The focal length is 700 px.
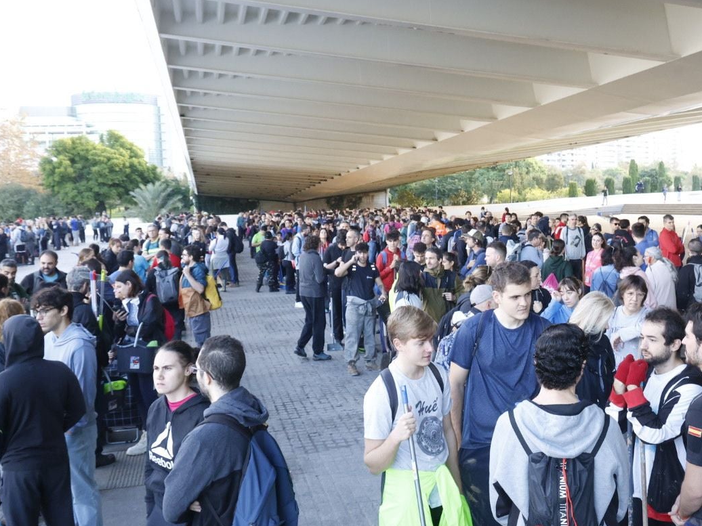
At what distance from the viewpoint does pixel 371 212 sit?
106 feet

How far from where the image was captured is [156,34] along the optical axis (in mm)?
12508

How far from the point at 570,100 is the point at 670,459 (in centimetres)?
1546

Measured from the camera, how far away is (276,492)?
2959 millimetres

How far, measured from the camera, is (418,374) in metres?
3.29

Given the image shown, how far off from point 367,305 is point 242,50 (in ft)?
30.7

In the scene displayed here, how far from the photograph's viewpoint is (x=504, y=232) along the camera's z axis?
12.8 m

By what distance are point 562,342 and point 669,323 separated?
1387 mm

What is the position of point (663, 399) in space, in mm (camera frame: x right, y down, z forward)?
(1602, 699, 3472)

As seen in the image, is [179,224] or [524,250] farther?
[179,224]

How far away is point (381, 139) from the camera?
1139 inches

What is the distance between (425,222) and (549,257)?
922 centimetres

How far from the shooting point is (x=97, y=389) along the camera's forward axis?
5.64m

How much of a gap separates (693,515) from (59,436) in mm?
3415

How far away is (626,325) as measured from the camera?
17.4 feet

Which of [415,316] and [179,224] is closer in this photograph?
[415,316]

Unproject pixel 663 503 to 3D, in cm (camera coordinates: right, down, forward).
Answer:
(151, 116, 329)

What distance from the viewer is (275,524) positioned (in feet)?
9.46

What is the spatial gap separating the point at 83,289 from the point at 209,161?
31.7m

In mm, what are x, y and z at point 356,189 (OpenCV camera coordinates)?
(515, -6411, 61297)

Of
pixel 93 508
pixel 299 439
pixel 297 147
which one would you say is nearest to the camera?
pixel 93 508

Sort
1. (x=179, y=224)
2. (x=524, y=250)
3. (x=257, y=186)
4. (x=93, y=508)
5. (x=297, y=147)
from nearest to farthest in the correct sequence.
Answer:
(x=93, y=508), (x=524, y=250), (x=179, y=224), (x=297, y=147), (x=257, y=186)
